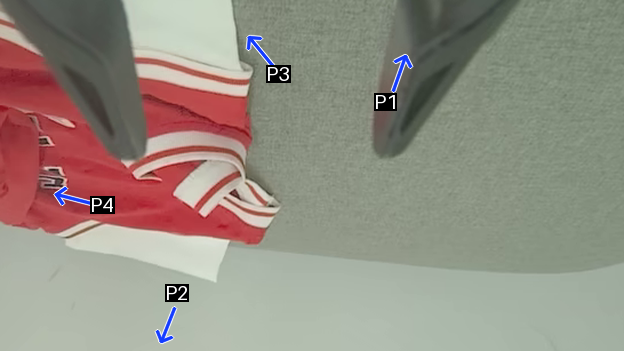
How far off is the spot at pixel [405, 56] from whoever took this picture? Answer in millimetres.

~85mm

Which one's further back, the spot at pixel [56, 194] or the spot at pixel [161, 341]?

the spot at pixel [161, 341]

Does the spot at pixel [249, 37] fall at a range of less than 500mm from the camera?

yes

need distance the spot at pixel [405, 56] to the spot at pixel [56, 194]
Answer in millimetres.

~360mm

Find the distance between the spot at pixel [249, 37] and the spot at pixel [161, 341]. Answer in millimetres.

~468mm

